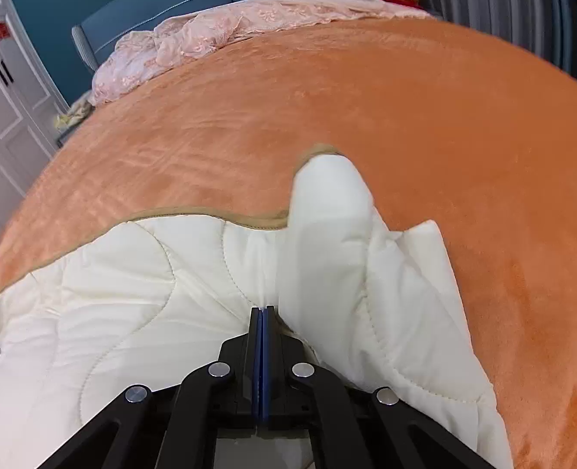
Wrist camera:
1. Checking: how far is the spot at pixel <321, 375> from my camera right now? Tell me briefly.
It's 73 mm away.
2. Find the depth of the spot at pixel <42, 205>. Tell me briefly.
Approximately 395 mm.
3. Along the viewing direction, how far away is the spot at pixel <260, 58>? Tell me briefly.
Roughly 558 mm.
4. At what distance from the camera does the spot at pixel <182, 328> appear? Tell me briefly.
Estimated at 130 mm.
